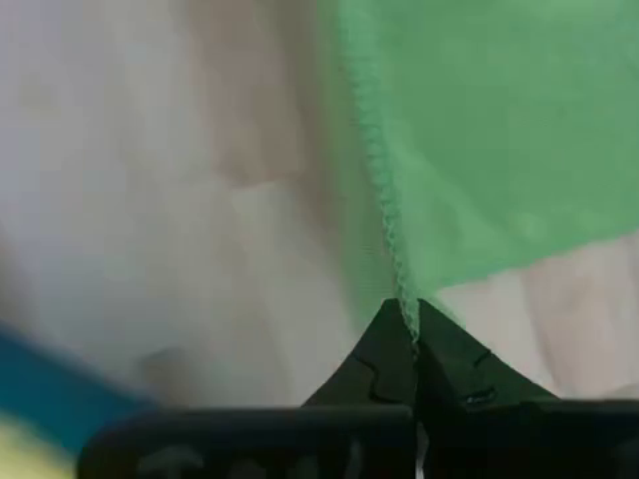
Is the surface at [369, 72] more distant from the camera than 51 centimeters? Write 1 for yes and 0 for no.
0
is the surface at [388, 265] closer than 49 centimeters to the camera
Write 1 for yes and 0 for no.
1
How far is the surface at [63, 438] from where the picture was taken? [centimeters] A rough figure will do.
Somewhere near 21 centimeters.
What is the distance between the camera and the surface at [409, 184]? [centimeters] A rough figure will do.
Estimated at 24 centimeters.
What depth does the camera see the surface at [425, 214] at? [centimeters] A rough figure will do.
Looks like 25 centimeters.
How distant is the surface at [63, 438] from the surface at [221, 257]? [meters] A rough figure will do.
roughly 0.11 meters
